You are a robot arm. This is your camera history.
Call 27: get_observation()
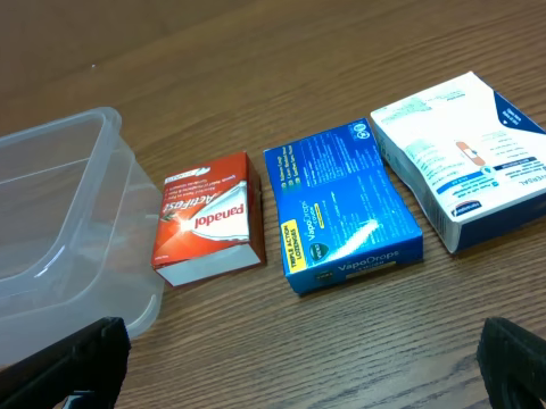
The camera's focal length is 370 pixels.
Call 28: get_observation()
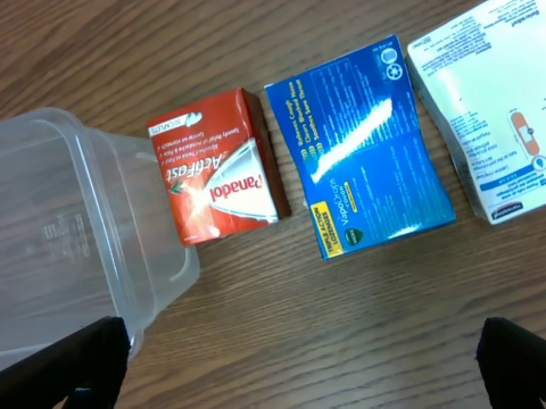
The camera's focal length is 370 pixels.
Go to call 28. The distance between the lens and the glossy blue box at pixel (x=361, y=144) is 20.8cm.
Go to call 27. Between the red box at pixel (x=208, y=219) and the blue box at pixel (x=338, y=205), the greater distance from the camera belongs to the red box.
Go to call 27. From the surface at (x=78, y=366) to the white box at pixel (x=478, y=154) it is 21.4cm.
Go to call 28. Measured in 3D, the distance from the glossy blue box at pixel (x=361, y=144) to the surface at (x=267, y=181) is 6.1cm.
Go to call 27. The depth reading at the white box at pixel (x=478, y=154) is 20.6cm.
